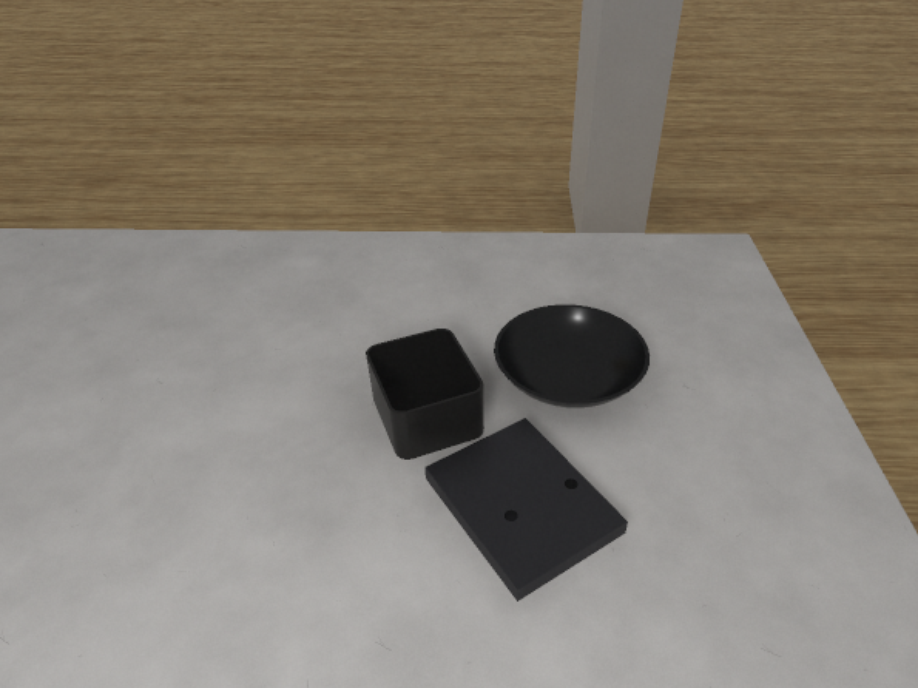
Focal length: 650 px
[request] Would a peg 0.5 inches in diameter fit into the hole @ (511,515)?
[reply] No
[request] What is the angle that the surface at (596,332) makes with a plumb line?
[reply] 44°
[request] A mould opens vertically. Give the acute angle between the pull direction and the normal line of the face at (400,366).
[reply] 90°
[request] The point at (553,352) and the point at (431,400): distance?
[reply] 3.9 inches
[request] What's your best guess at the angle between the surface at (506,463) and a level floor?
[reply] 0°
